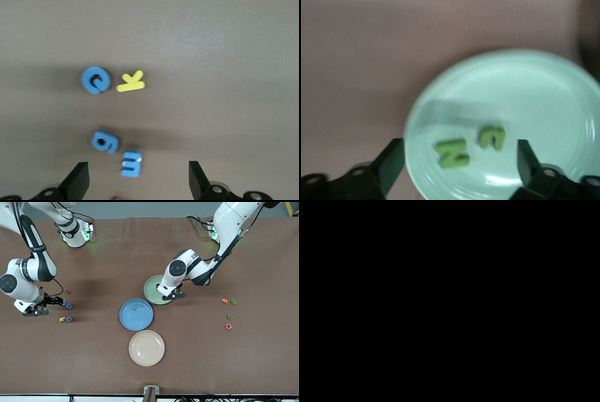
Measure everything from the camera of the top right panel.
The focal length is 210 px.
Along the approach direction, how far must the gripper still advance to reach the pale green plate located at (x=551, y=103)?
0.037 m
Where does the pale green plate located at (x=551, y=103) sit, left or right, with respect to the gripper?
right
